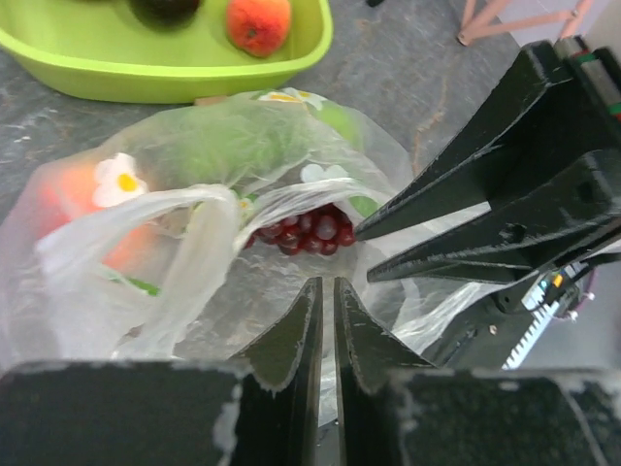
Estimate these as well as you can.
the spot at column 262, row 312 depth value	14.4 in
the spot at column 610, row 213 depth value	5.2 in
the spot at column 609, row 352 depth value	20.0 in
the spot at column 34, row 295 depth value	10.1 in
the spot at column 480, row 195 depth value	8.3 in
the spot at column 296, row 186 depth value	10.8 in
